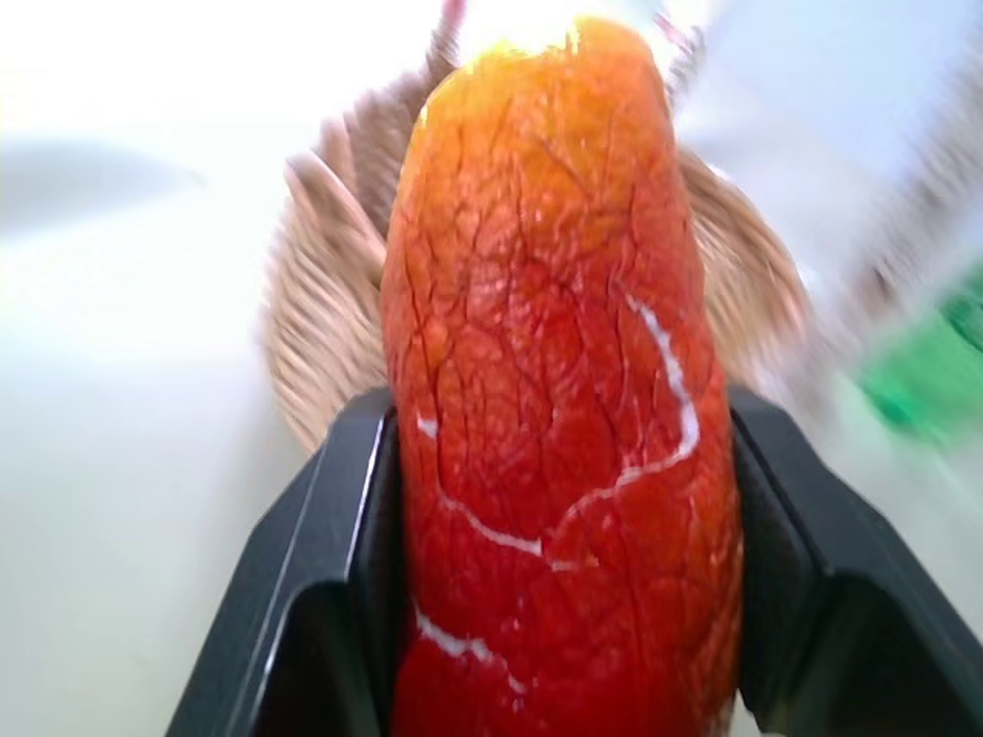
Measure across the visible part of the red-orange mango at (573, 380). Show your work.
Actual span ≈ 3.8 cm
Endpoints: (391, 385), (724, 376)
Apparent span = √((724 − 391)² + (385 − 376)²) = 333 px
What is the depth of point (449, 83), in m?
0.08
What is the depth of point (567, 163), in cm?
6.9
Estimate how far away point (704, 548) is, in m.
0.06
